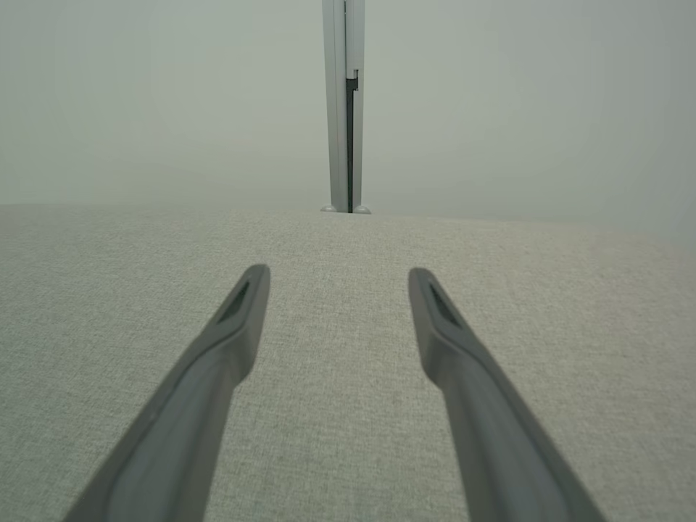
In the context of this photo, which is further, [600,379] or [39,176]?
[39,176]

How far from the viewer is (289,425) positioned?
19.5 cm

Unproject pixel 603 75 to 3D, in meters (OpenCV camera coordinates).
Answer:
(0.407, -0.295, 0.550)

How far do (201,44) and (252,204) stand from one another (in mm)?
314

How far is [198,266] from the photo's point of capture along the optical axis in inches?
12.81

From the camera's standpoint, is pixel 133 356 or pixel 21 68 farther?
pixel 21 68

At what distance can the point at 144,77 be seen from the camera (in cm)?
67.1

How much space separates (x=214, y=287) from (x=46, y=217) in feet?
1.126

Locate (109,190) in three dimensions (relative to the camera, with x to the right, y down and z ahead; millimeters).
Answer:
(-568, -169, 827)

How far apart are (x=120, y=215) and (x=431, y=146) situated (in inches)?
20.50

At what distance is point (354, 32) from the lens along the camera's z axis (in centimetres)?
58.3

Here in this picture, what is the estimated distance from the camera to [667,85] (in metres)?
0.538

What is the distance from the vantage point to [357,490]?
17.1 centimetres

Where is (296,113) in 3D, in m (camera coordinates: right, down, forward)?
(-0.096, -0.279, 0.662)

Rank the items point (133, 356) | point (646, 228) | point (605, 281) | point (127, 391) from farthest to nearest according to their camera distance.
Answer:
point (646, 228), point (605, 281), point (133, 356), point (127, 391)

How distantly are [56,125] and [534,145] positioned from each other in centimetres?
99.4

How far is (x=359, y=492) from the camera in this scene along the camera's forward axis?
17.1 cm

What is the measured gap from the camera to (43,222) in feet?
1.433

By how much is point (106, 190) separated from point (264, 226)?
658 mm

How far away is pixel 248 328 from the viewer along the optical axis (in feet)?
0.272

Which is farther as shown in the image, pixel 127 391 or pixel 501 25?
pixel 501 25

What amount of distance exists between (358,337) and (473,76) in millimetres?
535

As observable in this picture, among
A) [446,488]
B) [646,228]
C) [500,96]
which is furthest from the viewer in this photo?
[646,228]
